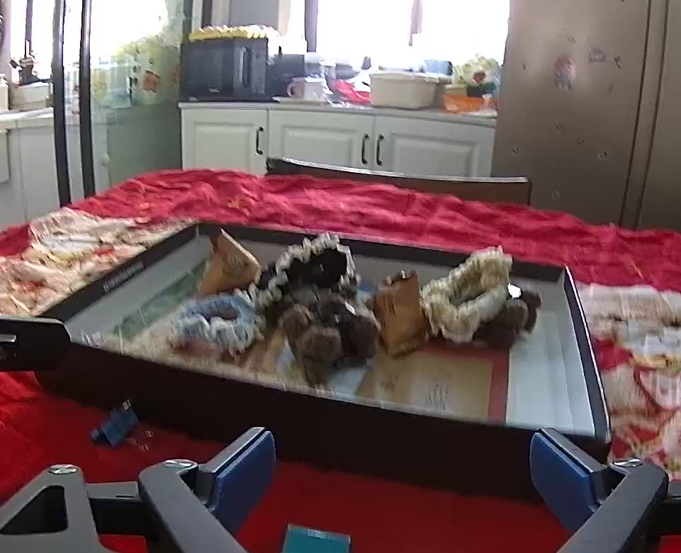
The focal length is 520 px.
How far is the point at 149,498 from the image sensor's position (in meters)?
0.077

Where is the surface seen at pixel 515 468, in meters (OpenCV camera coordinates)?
(0.074, 0.082, 0.207)

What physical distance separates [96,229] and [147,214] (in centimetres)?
7.1

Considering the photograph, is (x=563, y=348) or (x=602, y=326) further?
(x=602, y=326)

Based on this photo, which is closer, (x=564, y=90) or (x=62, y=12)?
(x=564, y=90)

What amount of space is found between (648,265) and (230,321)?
0.432 metres

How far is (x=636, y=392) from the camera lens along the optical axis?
0.938 feet

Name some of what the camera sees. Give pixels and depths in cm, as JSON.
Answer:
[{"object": "small teal clip", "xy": [314, 549], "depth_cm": 18.6}, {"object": "blue binder clip", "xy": [117, 425], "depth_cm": 25.3}, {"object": "box", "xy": [585, 343], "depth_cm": 27.9}]

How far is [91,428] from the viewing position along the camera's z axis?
0.846 ft

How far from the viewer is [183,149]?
7.496ft

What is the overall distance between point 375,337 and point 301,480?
0.104 meters

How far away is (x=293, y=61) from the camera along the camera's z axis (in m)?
2.159

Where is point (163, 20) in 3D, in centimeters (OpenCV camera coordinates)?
(-84.3, -118.1, 214.5)

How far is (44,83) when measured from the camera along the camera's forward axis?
2985 millimetres

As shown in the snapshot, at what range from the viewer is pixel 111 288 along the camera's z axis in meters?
0.361

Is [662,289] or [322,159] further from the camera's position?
[322,159]

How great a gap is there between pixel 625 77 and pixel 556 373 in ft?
4.155

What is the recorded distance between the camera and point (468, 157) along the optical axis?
181.7 centimetres
